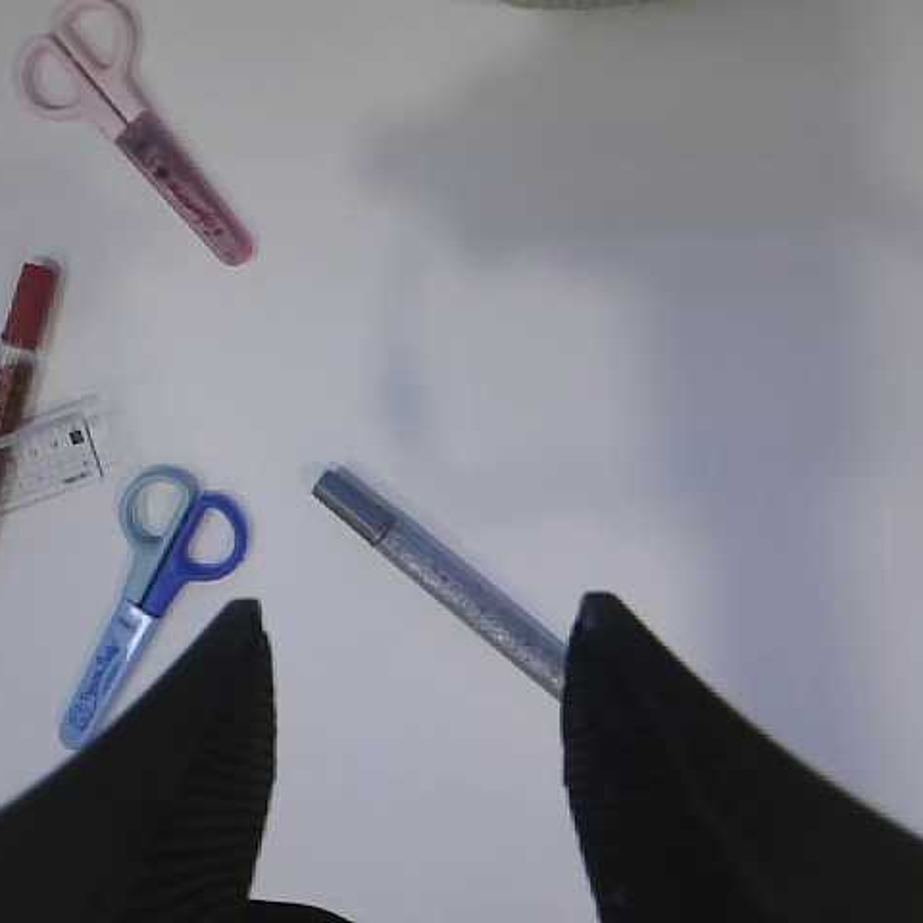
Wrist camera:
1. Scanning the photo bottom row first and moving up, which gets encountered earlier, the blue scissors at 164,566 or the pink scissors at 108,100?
The blue scissors
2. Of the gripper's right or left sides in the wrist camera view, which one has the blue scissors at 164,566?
Left
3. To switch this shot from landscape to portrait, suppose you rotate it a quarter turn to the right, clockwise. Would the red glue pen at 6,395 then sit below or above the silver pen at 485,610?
Above
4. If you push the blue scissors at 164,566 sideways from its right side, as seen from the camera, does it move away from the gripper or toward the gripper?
Away from the gripper
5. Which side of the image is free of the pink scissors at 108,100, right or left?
Right
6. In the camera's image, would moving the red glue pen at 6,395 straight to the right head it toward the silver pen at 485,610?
Yes
